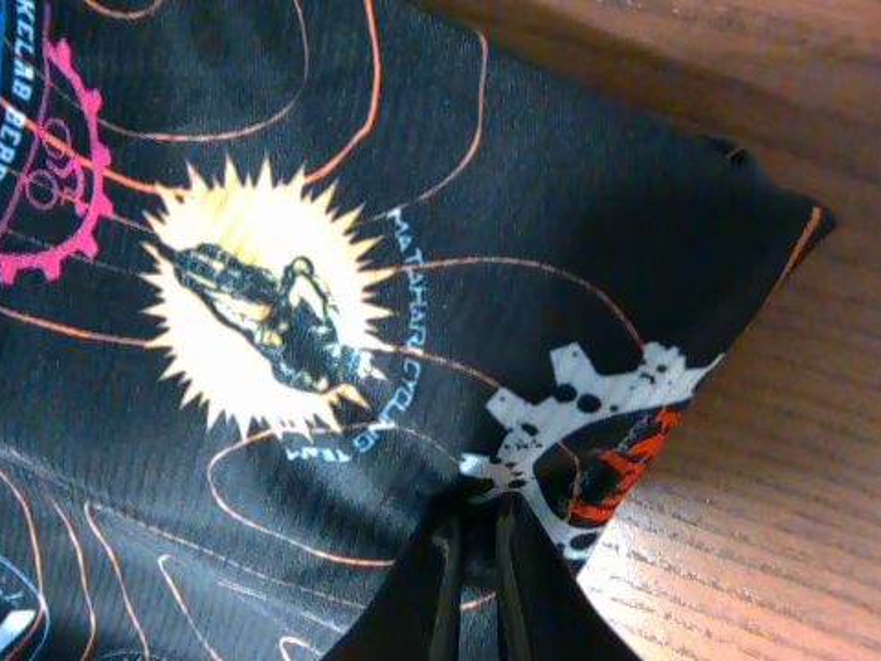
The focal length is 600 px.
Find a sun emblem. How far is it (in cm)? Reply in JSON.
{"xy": [261, 278], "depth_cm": 8.9}
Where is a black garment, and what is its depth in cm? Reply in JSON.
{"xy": [158, 498], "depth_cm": 10.8}
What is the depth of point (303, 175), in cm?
8.3
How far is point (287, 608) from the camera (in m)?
0.112
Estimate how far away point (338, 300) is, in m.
0.088
